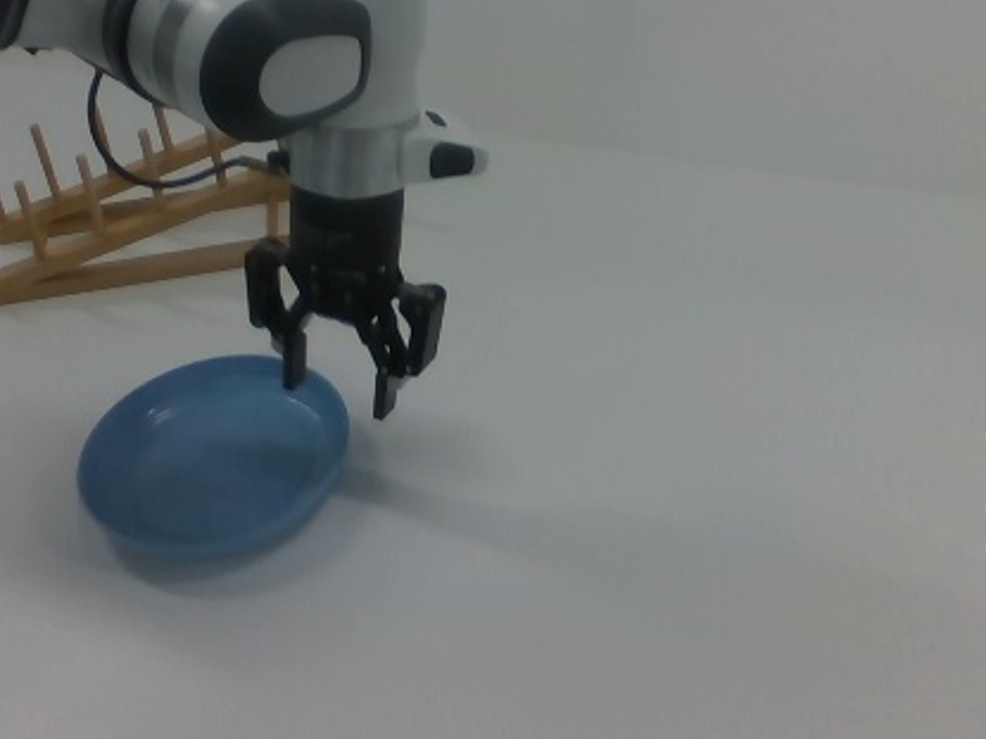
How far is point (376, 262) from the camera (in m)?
0.926
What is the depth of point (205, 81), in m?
0.785
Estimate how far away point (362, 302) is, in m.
0.948
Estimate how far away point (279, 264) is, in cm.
98.0
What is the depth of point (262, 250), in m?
0.981
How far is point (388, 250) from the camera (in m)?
0.930
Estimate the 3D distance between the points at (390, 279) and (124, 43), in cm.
23.8
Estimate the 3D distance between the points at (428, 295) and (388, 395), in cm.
8.5
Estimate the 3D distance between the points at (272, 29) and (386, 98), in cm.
11.4
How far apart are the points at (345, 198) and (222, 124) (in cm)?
14.3
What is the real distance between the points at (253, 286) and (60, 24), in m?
0.242
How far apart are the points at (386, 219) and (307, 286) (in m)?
0.079
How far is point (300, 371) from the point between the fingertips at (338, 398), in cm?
3.5
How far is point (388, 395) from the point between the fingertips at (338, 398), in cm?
4.7
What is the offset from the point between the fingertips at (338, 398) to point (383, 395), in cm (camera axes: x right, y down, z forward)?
3.2, -0.6, -3.4
